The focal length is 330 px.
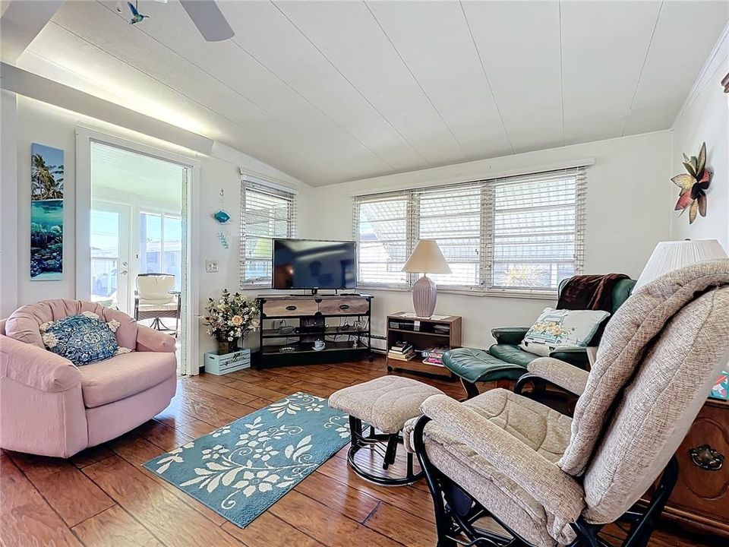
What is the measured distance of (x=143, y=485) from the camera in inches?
66.4

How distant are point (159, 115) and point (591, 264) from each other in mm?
4184

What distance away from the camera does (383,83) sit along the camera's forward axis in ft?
7.63

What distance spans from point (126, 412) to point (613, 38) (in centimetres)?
361

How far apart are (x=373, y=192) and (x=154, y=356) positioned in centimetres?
302

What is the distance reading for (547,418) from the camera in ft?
4.69

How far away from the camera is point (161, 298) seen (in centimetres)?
499

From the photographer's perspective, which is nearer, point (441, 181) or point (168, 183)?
point (441, 181)

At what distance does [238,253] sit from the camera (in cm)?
385

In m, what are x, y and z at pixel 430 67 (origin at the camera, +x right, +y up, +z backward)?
(0.43, 1.33, -2.13)

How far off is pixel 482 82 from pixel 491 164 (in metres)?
1.43

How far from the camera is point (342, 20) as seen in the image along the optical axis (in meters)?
1.79

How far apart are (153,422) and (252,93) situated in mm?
2560

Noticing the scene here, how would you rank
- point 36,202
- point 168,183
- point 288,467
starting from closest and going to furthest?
point 288,467, point 36,202, point 168,183

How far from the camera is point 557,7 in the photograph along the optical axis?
5.38ft

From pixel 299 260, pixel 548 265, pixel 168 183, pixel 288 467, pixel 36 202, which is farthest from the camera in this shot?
pixel 168 183

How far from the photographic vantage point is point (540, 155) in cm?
329

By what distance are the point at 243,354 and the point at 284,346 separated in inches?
18.7

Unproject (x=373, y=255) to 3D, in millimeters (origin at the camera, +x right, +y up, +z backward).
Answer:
(118, 241, -4438)

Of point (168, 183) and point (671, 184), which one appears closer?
point (671, 184)

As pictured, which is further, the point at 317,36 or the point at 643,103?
the point at 643,103

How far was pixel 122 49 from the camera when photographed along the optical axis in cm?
210

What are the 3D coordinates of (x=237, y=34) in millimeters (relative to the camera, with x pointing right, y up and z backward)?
(-742, 1394, -1919)
